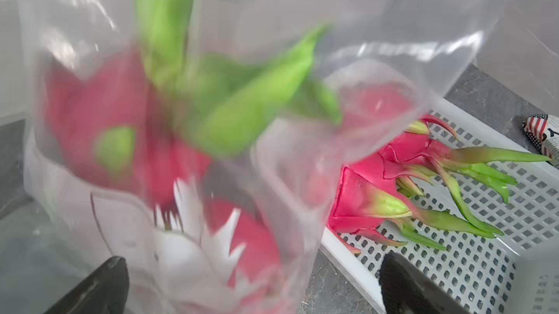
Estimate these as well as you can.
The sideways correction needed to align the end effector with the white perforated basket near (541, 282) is 0.330 m right.
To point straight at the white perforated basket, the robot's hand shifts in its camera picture down.
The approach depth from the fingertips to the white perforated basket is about 0.128 m.
